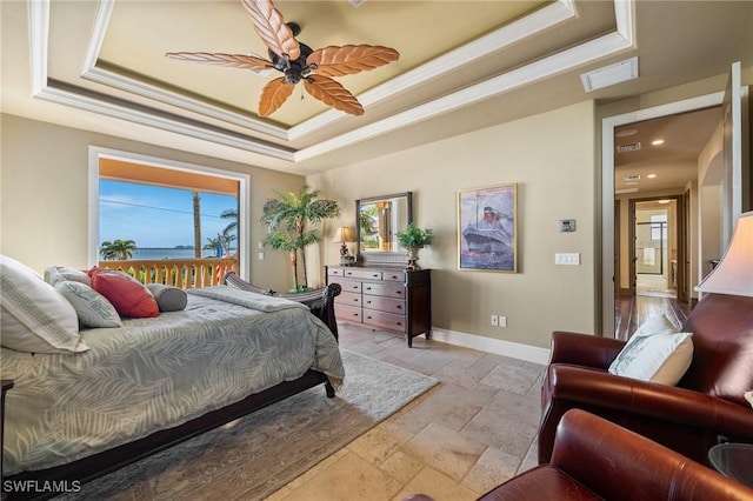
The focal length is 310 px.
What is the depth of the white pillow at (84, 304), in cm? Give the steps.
Opposite edges: (54, 284), (121, 325)
Actual size ~ 41.8 cm
Apparent size = sqrt((121 - 54)**2 + (325 - 284)**2) = 79 px
Depth = focal length * actual size / apparent size = 310 * 41.8 / 79 = 164.0 cm
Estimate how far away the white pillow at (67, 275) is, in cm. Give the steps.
Opposite edges: (44, 276), (89, 277)
Actual size ~ 29.9 cm
Apparent size = sqrt((89 - 44)**2 + (277 - 276)**2) = 45 px
Depth = focal length * actual size / apparent size = 310 * 29.9 / 45 = 206.0 cm
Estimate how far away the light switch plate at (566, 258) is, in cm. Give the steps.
Opposite edges: (554, 258), (580, 258)
Actual size ~ 25.8 cm
Apparent size = 580 - 554 = 26 px
Depth = focal length * actual size / apparent size = 310 * 25.8 / 26 = 307.6 cm
